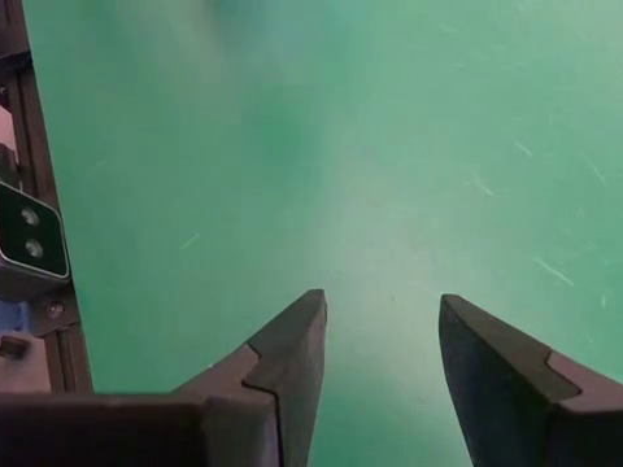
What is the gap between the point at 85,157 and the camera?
257 millimetres

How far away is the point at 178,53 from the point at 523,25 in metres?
0.231

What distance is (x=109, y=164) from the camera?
25.4 centimetres

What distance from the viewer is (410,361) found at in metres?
0.201

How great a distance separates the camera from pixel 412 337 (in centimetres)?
20.5

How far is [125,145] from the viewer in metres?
0.258

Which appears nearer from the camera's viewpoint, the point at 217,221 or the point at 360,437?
the point at 360,437

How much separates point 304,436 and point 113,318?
0.562 ft

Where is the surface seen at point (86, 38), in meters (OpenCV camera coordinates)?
(-0.149, -0.130, 0.291)

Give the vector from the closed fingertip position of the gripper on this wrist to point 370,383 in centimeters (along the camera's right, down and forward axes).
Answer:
(0.8, 5.3, 9.1)

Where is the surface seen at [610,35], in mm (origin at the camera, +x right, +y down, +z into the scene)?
(200, -133, 263)

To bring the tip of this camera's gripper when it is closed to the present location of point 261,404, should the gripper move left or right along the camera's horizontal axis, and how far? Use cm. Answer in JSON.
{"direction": "left", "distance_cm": 2.6}

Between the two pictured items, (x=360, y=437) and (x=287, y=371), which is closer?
(x=287, y=371)

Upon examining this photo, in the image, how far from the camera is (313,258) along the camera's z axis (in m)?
0.223

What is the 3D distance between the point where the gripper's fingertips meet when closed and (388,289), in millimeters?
109

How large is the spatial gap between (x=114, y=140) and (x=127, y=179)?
0.029 meters

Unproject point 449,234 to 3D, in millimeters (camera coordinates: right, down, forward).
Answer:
(75, 0, 222)

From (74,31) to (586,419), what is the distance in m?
0.349

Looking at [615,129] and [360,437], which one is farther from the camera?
[615,129]

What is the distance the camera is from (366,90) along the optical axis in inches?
10.26

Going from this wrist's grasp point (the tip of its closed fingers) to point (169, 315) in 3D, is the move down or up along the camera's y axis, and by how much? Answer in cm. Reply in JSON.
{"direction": "down", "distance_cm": 2.3}

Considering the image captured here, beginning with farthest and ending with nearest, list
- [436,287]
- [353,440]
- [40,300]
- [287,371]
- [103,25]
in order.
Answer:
[103,25]
[40,300]
[436,287]
[353,440]
[287,371]

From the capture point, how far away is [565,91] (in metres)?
0.250

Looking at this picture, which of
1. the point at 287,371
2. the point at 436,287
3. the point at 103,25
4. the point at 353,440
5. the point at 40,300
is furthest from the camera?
the point at 103,25

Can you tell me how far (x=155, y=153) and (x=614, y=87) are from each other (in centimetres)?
28.7

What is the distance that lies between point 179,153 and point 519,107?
0.207 m

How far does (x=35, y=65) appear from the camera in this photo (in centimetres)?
28.5
